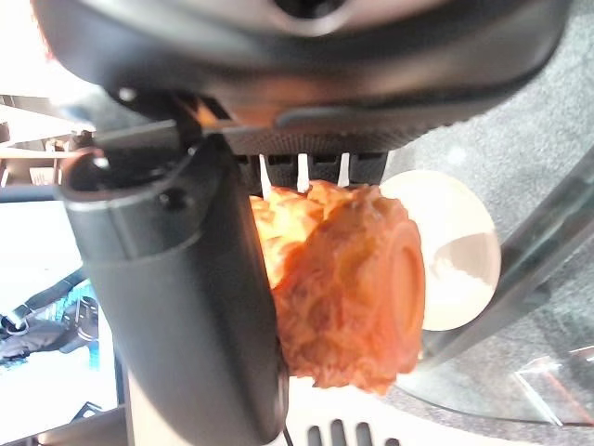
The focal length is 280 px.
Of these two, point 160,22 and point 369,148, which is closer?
point 160,22

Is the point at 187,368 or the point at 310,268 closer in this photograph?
the point at 187,368

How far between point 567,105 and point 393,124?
26.6cm

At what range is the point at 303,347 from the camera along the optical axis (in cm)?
10.2

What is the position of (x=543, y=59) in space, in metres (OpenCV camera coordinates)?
(0.044, -0.031, 0.049)

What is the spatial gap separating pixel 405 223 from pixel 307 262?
0.146ft

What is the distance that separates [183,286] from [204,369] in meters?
0.024

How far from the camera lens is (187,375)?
68mm

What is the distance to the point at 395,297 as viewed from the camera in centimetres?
11.5

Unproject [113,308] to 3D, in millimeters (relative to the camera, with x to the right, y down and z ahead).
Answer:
(-39, 16, 60)

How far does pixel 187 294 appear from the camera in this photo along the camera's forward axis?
2.39 inches

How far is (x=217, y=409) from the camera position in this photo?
0.075 m

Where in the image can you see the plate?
[459, 255]

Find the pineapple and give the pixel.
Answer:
[357,289]

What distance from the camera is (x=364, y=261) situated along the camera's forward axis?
105 mm

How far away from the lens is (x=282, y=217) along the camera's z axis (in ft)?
0.414

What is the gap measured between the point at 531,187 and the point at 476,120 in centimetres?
8.4

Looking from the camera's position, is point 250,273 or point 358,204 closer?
point 250,273

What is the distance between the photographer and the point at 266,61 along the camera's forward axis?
0.154 feet
